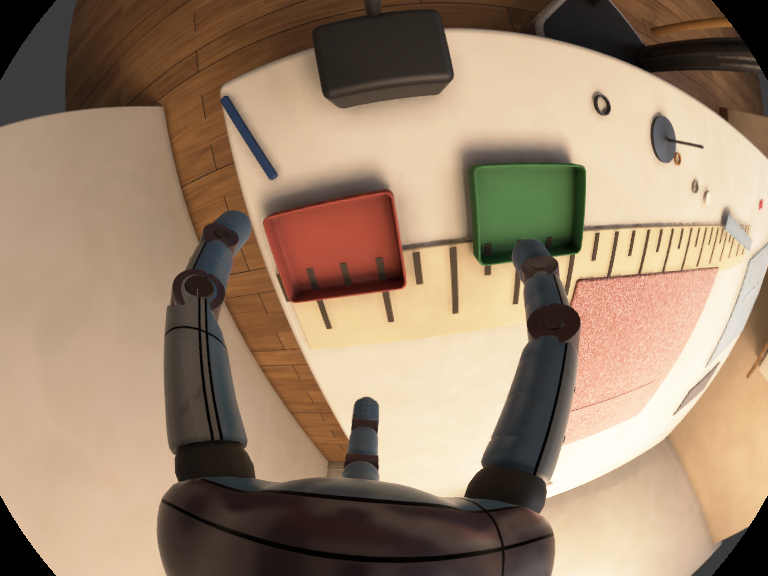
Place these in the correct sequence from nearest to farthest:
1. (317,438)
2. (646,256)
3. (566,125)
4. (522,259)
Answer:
(522,259)
(566,125)
(646,256)
(317,438)

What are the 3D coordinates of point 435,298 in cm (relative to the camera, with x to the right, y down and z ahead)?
(7.7, 1.6, 38.7)

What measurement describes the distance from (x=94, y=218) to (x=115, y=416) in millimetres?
693

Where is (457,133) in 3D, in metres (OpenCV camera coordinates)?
(0.091, -0.191, 0.278)

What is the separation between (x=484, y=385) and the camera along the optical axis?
1.639 ft

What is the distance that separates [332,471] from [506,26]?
3417mm

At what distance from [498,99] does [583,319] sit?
404mm

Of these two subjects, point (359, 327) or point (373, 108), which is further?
point (359, 327)

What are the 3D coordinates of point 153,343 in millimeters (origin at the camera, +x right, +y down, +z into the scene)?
(-926, 223, 754)

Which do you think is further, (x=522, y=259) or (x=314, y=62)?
(x=314, y=62)

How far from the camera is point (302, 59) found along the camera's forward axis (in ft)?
0.755

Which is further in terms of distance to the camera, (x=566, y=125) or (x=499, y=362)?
(x=499, y=362)

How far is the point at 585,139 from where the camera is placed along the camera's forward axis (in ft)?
0.849

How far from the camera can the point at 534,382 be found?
0.179 feet

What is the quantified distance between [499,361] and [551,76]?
1.616 feet

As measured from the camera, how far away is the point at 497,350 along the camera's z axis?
0.449 meters

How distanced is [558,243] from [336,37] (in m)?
0.390

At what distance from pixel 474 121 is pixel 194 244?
133.3 cm

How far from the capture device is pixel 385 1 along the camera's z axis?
58.4 cm

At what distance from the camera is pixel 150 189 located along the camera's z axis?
0.763 m

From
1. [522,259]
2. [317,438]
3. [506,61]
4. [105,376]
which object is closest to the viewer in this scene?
[522,259]

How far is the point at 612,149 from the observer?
25.7cm

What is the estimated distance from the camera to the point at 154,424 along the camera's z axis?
25.47 inches
